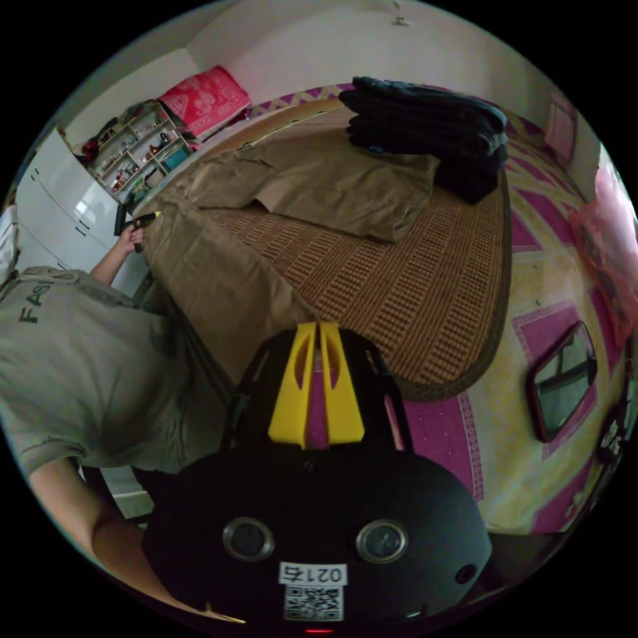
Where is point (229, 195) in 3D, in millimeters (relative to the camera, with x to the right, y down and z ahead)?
(-226, -315, 367)

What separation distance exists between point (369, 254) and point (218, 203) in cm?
40.6

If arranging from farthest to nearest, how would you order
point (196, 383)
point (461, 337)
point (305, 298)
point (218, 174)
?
point (218, 174) → point (196, 383) → point (305, 298) → point (461, 337)

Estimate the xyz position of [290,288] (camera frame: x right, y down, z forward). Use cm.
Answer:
(-3.5, -3.9, 20.4)

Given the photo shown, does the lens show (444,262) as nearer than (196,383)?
Yes

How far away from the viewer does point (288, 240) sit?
0.247 meters

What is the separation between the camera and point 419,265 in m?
0.184

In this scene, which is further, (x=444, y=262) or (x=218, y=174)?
(x=218, y=174)

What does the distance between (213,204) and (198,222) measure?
72 millimetres

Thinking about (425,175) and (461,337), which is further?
(425,175)

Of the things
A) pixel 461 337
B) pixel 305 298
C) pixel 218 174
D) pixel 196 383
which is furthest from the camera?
pixel 218 174

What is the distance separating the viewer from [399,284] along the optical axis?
18.3cm

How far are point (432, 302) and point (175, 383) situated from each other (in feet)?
1.597

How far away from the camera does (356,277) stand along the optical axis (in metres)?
0.198

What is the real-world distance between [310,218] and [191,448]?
1.589 ft

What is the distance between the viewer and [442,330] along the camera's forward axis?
0.155 metres

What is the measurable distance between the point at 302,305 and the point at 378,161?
1.087ft

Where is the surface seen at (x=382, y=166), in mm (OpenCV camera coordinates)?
(111, -288, 262)

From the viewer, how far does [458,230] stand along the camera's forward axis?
18.7 cm

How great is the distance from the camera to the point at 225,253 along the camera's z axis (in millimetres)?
269

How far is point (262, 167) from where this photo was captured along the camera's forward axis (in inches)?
15.33

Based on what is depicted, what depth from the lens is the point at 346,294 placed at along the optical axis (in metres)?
0.194

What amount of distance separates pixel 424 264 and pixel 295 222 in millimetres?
191
